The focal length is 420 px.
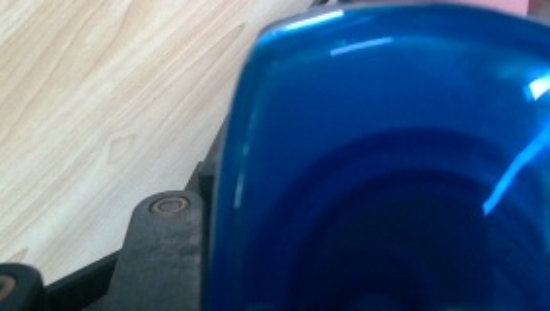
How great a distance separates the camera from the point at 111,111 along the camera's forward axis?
0.255 metres

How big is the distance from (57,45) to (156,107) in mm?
78

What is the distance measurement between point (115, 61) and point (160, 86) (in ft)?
0.110

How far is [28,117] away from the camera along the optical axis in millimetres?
260

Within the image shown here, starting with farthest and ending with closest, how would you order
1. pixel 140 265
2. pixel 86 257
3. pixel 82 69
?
1. pixel 82 69
2. pixel 86 257
3. pixel 140 265

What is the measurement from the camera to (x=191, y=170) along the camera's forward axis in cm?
24.4

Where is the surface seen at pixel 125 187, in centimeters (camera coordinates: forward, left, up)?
(24.6, 8.4, -1.8)

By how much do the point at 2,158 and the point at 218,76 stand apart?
0.134m

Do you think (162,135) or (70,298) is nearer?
(70,298)

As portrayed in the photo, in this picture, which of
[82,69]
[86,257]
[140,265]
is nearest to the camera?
[140,265]

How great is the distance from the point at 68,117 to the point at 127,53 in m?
0.051

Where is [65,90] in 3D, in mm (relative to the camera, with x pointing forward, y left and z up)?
(261, 126, 40)

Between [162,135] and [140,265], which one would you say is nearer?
[140,265]

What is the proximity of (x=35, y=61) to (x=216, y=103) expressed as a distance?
4.63 inches

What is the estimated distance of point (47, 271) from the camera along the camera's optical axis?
0.794 ft

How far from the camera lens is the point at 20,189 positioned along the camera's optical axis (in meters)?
0.252

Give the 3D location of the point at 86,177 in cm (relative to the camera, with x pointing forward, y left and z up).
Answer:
(24.9, 10.7, -1.2)

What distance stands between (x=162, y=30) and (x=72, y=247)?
13.5cm

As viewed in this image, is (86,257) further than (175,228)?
Yes

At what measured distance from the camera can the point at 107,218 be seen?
244 mm

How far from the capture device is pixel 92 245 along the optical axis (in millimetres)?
242

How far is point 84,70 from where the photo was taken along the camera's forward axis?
0.859 feet

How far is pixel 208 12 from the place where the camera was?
0.855 feet
